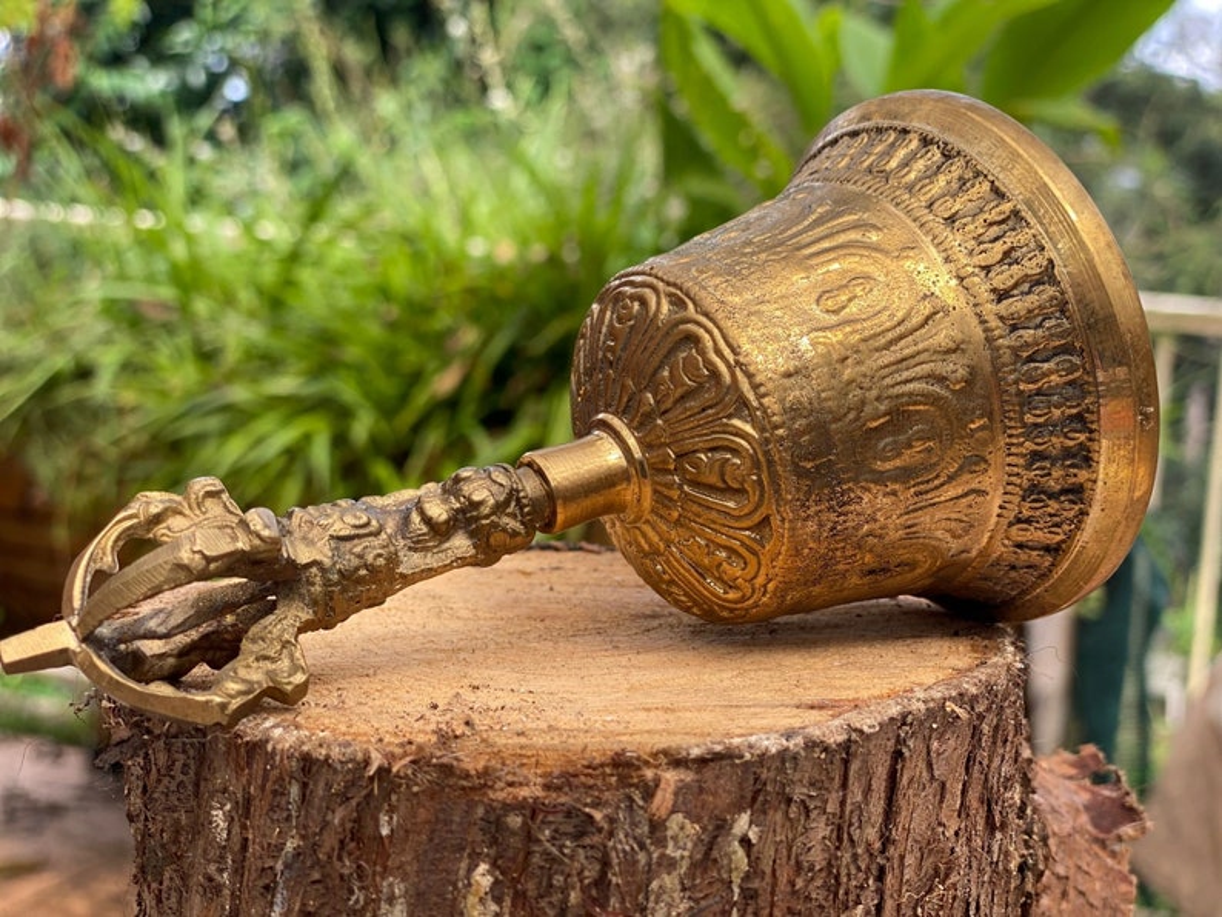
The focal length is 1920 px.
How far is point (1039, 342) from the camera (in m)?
0.287
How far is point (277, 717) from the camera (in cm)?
26.5
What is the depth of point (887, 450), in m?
0.285
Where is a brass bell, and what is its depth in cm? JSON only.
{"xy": [874, 383], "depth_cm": 28.5}
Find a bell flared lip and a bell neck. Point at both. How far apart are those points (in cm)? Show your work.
Bell flared lip: at (1093, 320), depth: about 28.4 cm
Bell neck: at (590, 477), depth: about 29.3 cm
Gap across the image: about 7.8 cm
Depth gap = 29.3 - 28.4 = 0.9 cm
Total distance = sqrt(gap across the image^2 + depth gap^2) = sqrt(7.8^2 + 0.9^2) = 7.9 cm
